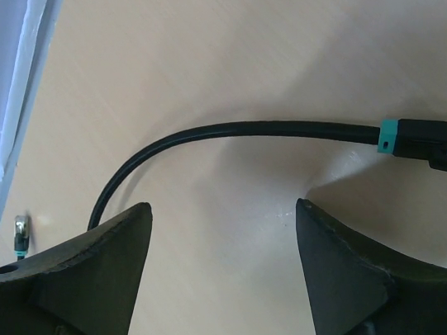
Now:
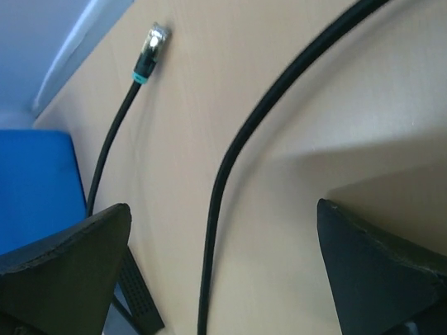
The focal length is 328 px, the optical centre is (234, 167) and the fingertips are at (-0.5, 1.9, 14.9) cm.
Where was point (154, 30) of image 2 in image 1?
[17, 221]
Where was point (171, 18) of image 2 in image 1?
[27, 208]
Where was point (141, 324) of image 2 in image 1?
out of view
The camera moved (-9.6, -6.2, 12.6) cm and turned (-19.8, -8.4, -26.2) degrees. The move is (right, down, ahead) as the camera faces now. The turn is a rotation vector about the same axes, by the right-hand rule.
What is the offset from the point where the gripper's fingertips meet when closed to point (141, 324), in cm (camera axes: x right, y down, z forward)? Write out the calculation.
Match in image 1: out of view, so can't triangulate
Depth by eye ≈ 33.1 cm
Right of the camera ≈ -9.5 cm
Down from the camera ≈ 16.1 cm
Offset = (right, down, depth) - fingertips = (-9.5, 16.1, 33.1) - (-0.5, 1.9, 14.9) = (-9.0, 14.2, 18.2) cm
Between the fingers? no
